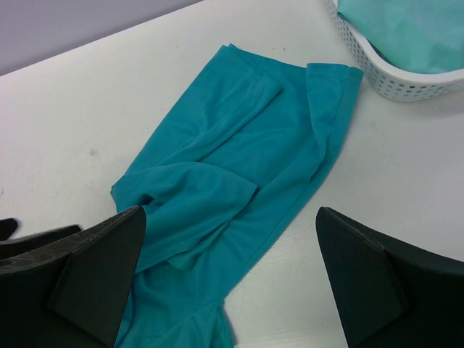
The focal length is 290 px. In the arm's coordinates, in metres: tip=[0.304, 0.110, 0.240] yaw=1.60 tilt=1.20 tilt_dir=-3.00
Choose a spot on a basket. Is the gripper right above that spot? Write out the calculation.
Basket: pixel (399, 85)
Spot straight below the gripper: (278, 244)
Gap right in the image ≈ 0.160 m
Gap up in the image ≈ 0.181 m
Image right, in the arm's axes = (cos(yaw), sin(yaw)) = (cos(1.60), sin(1.60)) = (-0.029, 1.000)
Image up, in the arm's axes = (-sin(yaw), cos(yaw)) = (-1.000, -0.029)
Move = gap right × image right + gap up × image up = 0.160 × (-0.029, 1.000) + 0.181 × (-1.000, -0.029) = (-0.186, 0.155) m
New position = tip + move = (0.304, 0.110) + (-0.186, 0.155) = (0.118, 0.265) m
Distance to move = √((-0.186)² + 0.155²) = 0.242 m
Lined up (within 0.02 m)? 0.242 ≥ 0.02, so no
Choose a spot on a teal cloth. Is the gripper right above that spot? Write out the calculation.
Teal cloth: pixel (249, 143)
Spot straight below the gripper: (278, 244)
Gap right in the image ≈ -0.036 m
Gap up in the image ≈ 0.145 m
Image right, in the arm's axes = (cos(yaw), sin(yaw)) = (cos(1.60), sin(1.60)) = (-0.029, 1.000)
Image up, in the arm's axes = (-sin(yaw), cos(yaw)) = (-1.000, -0.029)
Move = gap right × image right + gap up × image up = -0.036 × (-0.029, 1.000) + 0.145 × (-1.000, -0.029) = (-0.144, -0.040) m
New position = tip + move = (0.304, 0.110) + (-0.144, -0.040) = (0.160, 0.070) m
Distance to move = √((-0.144)² + (-0.040)²) = 0.149 m
Lined up (within 0.02 m)? 0.149 ≥ 0.02, so no
